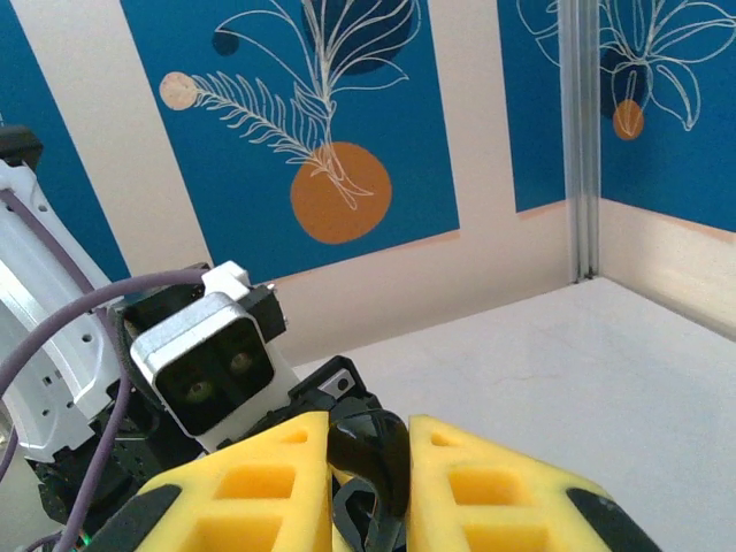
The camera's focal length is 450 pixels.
The spot at pixel (158, 231) to the spot at pixel (559, 43), how far (cm)? No need to be exact.
Answer:
About 70 cm apart.
From the camera, how far is the spot at pixel (559, 43) (cm)? No need to be exact.
Answer:
Looks like 71 cm.
In this image, is the spot at pixel (470, 280) over 200 cm away from the camera? Answer yes or no.
Answer:
no
Which is at a greater distance from the camera, the spot at pixel (497, 491) or the spot at pixel (424, 392)?
Answer:
I'd go with the spot at pixel (424, 392).
I wonder if the spot at pixel (158, 231) is further away from the camera than the spot at pixel (589, 398). Answer yes or no.
Answer:
yes
What depth does the camera see the spot at pixel (62, 185) at (cm)? No need to be exact.
Answer:
Somewhere near 63 cm.
Distance from the spot at pixel (589, 398) to the spot at pixel (497, 491) (cm)? No need to be exact.
Answer:
My estimate is 53 cm.
